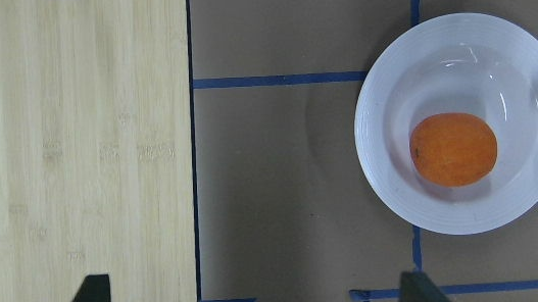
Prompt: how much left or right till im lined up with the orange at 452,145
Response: 20.9 cm to the right

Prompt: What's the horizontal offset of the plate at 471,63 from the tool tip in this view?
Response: 25.0 cm to the right

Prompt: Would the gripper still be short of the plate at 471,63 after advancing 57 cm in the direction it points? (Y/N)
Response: N

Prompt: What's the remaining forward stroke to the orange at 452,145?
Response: 28.7 cm

